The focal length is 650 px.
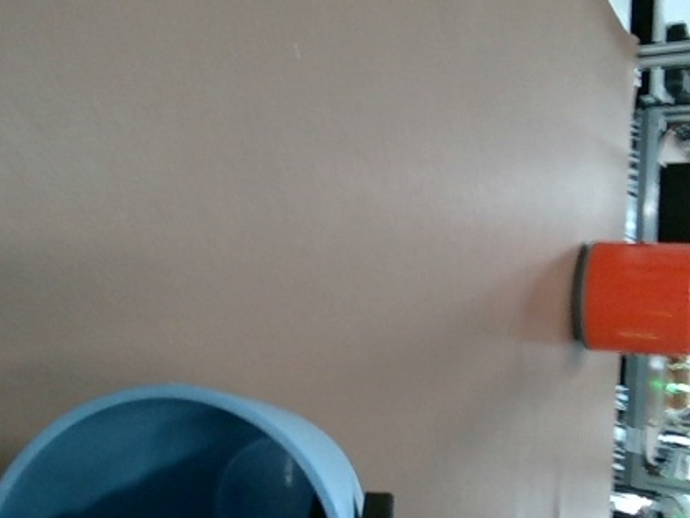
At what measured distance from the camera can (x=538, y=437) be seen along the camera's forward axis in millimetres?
849

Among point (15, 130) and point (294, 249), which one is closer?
point (15, 130)

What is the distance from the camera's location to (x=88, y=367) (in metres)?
0.258

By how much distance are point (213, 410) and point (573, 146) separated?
88.4 centimetres

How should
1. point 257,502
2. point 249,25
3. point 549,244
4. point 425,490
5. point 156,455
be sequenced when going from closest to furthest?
point 156,455 < point 257,502 < point 249,25 < point 425,490 < point 549,244

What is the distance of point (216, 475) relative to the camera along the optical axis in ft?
0.692

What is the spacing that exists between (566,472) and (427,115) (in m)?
0.732

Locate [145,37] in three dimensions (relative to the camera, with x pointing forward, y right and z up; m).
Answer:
(0.281, -0.083, 0.092)

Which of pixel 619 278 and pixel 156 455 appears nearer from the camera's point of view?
pixel 156 455

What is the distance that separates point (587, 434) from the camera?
1.162 metres

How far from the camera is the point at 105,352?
26.5 cm

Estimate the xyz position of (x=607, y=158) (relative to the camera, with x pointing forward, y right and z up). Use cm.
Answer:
(121.3, 50.4, 19.2)

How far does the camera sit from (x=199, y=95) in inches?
12.14

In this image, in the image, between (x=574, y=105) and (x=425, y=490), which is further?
(x=574, y=105)

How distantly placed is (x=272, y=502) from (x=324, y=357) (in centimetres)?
18.3

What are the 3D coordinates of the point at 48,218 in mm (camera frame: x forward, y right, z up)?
(244, -108, 14)

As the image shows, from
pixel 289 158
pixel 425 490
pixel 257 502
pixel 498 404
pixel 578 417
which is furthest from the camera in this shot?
pixel 578 417

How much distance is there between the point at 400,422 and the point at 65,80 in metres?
0.341

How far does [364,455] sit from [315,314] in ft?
0.396

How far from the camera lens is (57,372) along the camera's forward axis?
0.808 feet

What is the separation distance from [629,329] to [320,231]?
0.740m

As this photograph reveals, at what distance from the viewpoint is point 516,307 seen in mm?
738

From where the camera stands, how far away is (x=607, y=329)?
0.984 metres
